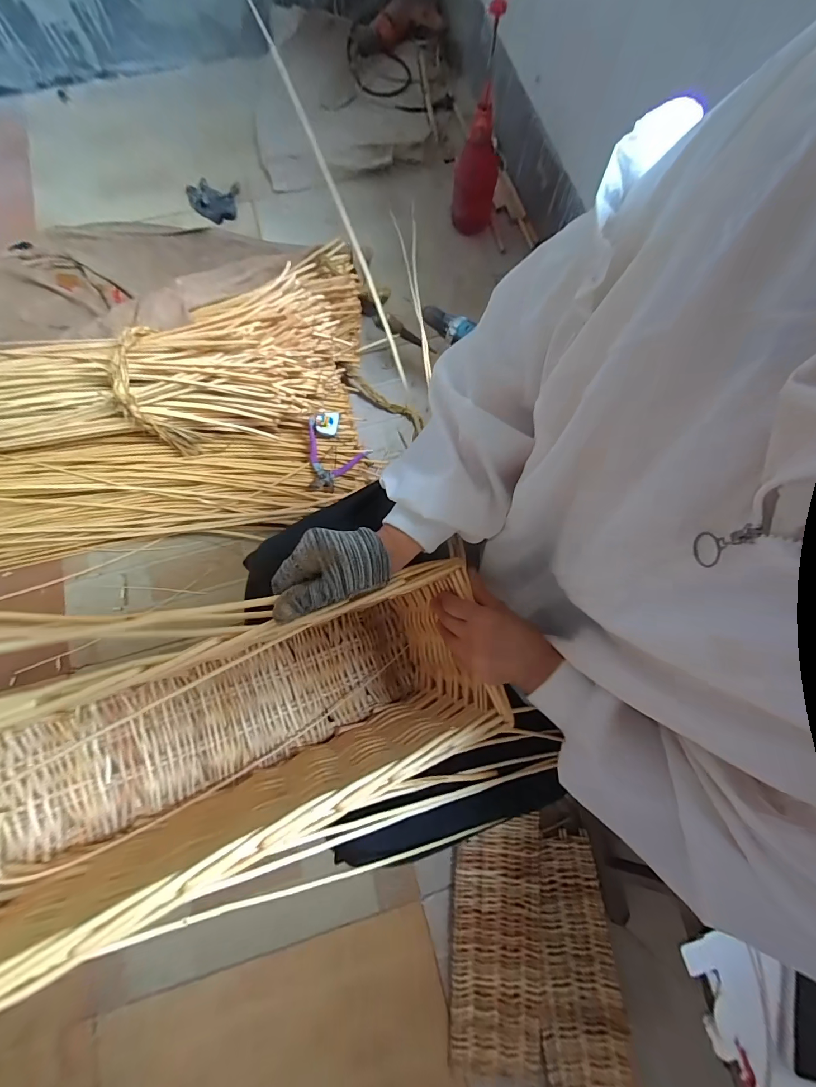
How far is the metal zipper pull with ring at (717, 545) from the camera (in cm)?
21.4
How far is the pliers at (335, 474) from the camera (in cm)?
85.8
